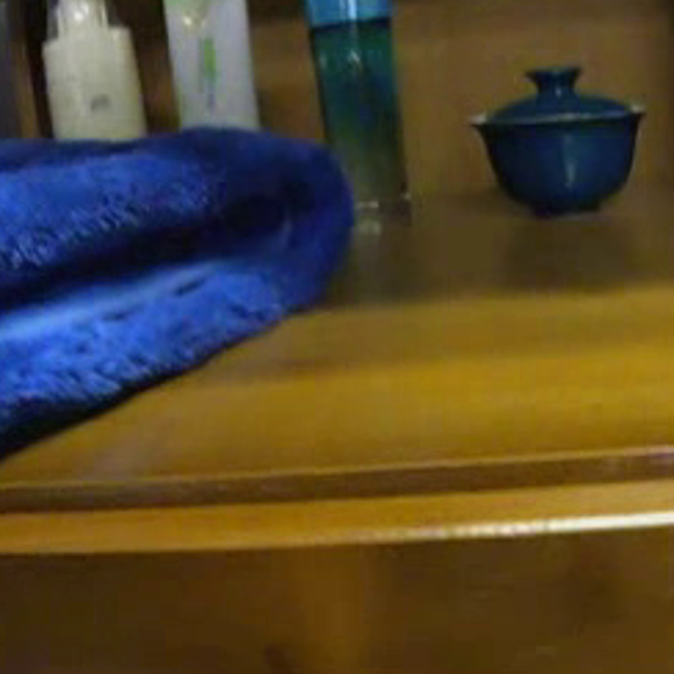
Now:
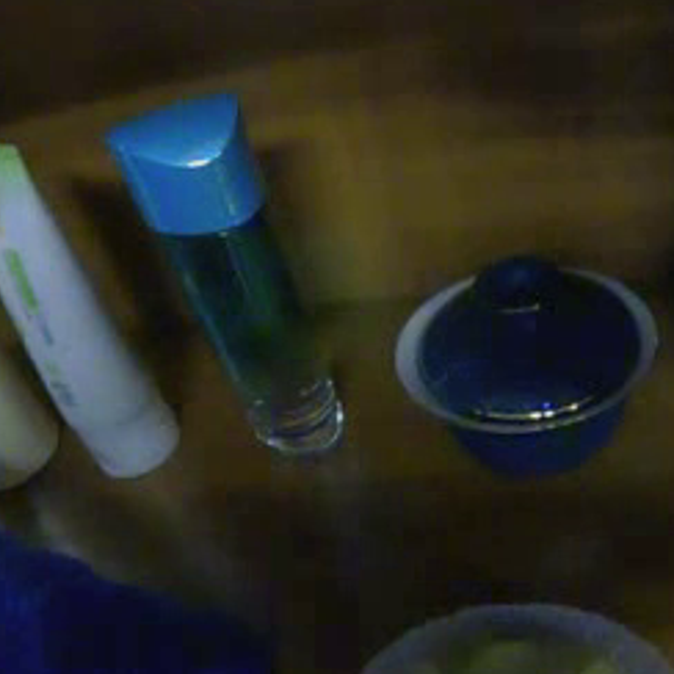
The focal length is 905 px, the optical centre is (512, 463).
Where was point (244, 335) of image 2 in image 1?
[363, 112]
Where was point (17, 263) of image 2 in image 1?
[207, 45]
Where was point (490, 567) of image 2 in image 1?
[529, 237]
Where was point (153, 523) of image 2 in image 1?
hidden
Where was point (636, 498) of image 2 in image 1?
[640, 219]
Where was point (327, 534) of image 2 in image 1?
[397, 240]
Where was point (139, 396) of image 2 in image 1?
hidden
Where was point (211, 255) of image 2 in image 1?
[351, 47]
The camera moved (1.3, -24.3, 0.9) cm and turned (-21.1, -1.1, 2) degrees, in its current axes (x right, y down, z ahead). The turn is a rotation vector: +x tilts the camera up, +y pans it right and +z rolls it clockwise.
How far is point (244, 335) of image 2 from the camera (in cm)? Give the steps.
Match in image 1: (363, 112)
Lens distortion: too large to triangulate
Depth ≈ 26.8 cm
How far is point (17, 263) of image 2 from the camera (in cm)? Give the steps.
Match in image 1: (207, 45)
Lens distortion: too large to triangulate
Depth ≈ 24.2 cm
